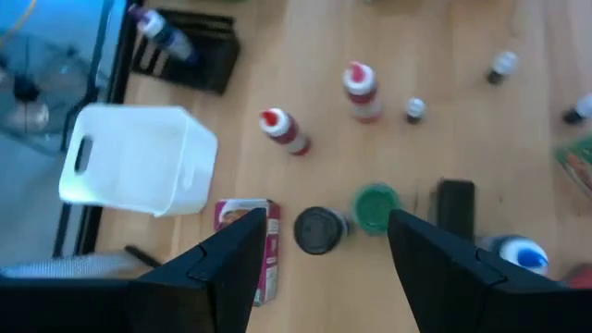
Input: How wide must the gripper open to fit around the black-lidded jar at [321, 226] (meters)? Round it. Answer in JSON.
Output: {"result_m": 0.05}
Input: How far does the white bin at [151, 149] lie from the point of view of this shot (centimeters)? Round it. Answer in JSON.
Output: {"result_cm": 48}
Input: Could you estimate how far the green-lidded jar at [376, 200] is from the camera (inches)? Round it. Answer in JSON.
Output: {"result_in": 10}
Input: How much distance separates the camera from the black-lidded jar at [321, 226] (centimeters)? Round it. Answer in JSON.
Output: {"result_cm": 27}
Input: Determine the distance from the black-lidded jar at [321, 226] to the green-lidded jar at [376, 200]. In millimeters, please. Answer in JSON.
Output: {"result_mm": 55}
